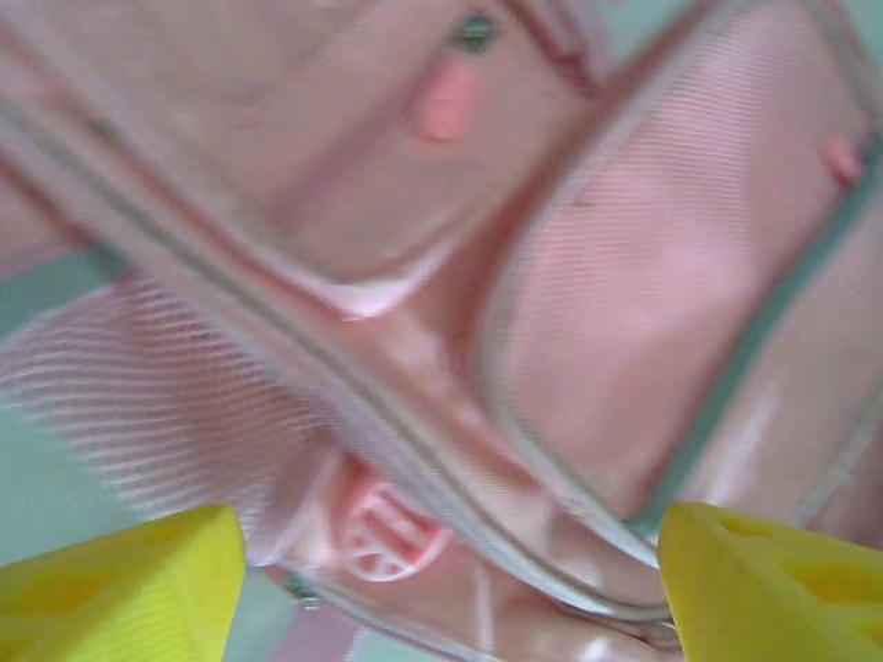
Q1. how far is the bag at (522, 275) off the gripper line vertically in the hand cam
I need it in centimetres.
A1. 2.0 centimetres up

Q2. how far is the teal strip at (847, 219) off the gripper line vertically in the hand cam
I need it in centimetres.
A2. 1.9 centimetres up

Q3. Lateral offset, tool tip to the teal strip at (847, 219) (centimetres)?
A3. 15.9 centimetres to the right

Q4. left shift needed to align gripper with the bag?
A4. no

Q5. Checking: how far is the teal strip at (847, 219) from my camera right now (centimetres)?
A5. 21.4 centimetres

Q6. How far is the bag beyond where the jaws currently end, along the gripper axis (centimetres)?
A6. 7.5 centimetres

